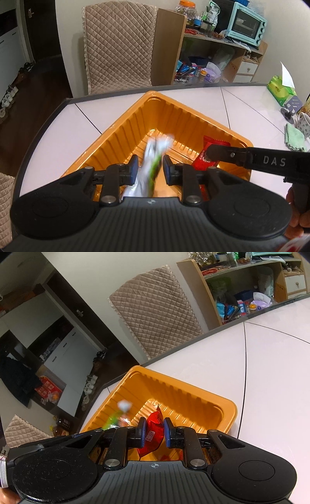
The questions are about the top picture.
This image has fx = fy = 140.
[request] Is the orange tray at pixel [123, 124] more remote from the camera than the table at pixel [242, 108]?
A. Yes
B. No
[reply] B
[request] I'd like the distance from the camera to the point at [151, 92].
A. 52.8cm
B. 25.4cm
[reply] B
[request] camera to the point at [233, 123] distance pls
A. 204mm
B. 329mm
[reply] B
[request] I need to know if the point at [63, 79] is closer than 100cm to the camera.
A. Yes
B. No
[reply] B
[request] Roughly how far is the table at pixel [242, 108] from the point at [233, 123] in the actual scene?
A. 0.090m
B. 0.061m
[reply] A
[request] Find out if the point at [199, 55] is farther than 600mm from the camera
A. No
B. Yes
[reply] B
